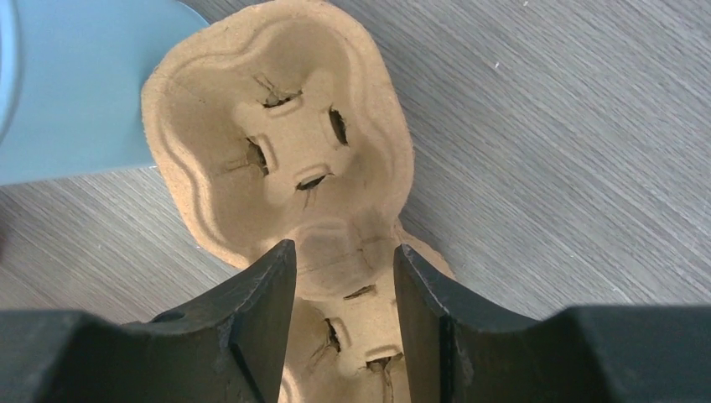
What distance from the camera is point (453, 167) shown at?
22.1cm

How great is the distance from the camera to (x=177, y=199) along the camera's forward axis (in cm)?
16.0

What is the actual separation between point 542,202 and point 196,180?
193mm

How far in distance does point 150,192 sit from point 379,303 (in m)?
0.173

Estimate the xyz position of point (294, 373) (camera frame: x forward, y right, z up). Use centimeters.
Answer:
(17.9, -2.8, -8.3)

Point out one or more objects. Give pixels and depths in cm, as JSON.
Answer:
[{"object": "pulp cup carrier", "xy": [276, 143], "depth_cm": 18.4}]

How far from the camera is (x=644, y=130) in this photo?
0.671 feet

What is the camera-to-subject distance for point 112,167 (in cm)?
17.4

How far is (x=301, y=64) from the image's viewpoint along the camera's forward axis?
0.159 meters

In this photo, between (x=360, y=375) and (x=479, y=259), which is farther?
(x=479, y=259)

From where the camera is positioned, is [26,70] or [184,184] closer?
[26,70]

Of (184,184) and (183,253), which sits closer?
(184,184)

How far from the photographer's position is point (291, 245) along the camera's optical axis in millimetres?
138

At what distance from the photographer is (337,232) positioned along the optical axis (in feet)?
0.507

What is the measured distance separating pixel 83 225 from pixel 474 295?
0.281 m

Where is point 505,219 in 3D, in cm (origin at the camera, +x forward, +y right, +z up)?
(22.3, 9.5, -0.8)

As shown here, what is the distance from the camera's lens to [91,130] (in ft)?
0.453

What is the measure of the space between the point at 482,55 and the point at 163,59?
166 millimetres
